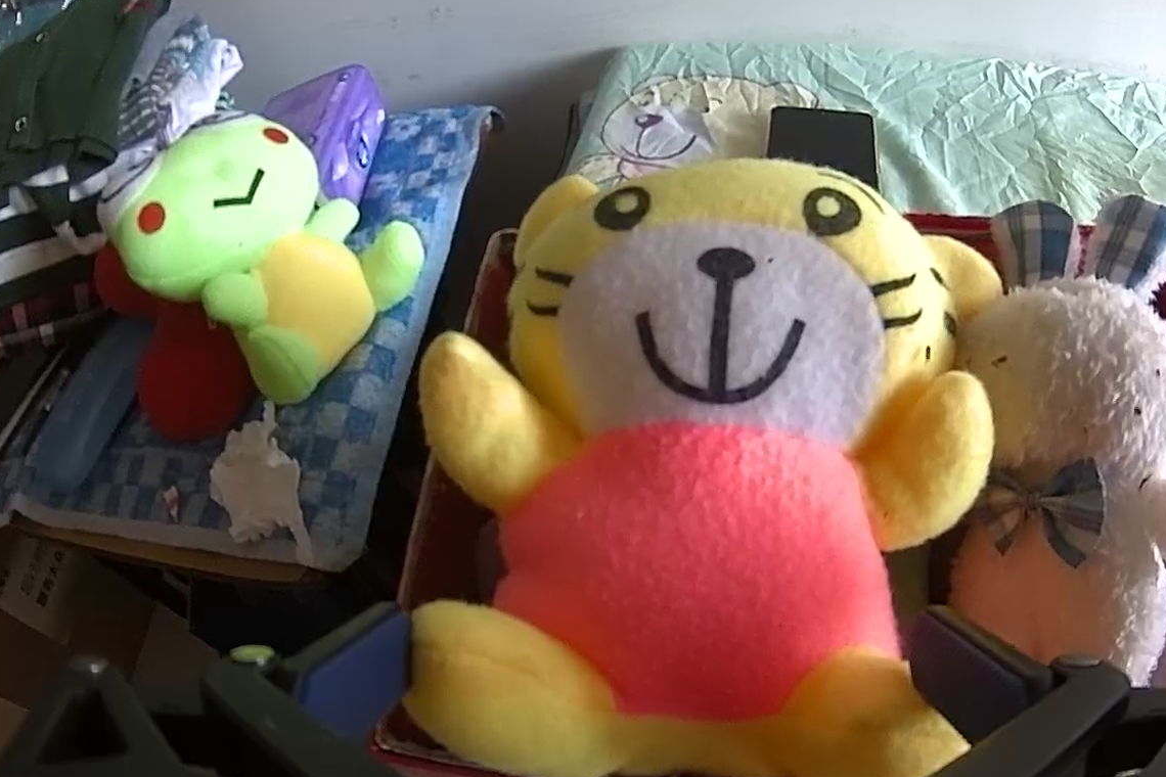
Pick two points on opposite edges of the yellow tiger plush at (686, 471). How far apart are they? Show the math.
Real size: about 12.8 cm
Opposite edges: (436, 457), (979, 488)
Size in pixels = sqrt((979 - 436)^2 + (488 - 457)^2) = 544 px
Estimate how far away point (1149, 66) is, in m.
0.52
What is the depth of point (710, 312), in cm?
16.8
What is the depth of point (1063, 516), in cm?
17.9
